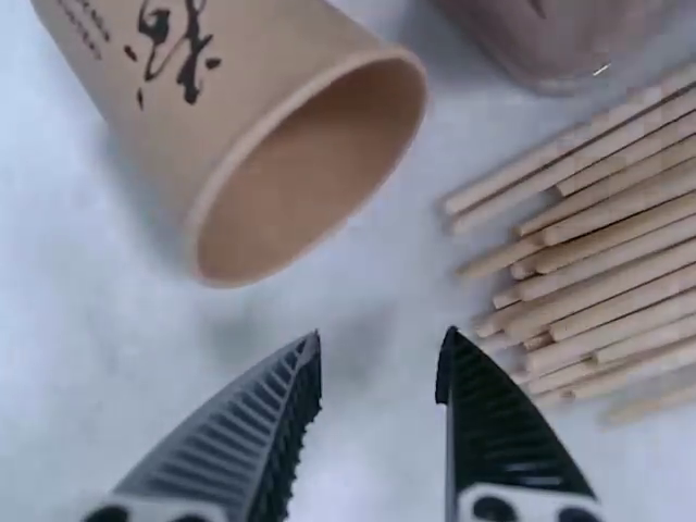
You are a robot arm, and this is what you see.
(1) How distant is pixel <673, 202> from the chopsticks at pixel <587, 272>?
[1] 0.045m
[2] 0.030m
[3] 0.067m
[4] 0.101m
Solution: 2
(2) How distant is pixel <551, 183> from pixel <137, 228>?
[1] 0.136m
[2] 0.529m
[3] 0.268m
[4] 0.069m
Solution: 1
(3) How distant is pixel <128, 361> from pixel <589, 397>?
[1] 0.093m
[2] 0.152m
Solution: 2
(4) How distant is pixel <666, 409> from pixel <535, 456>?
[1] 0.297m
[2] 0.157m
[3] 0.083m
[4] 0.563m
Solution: 3
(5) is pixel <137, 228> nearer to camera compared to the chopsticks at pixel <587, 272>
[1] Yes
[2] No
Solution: 2
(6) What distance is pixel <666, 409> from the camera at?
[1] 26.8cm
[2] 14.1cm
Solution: 2
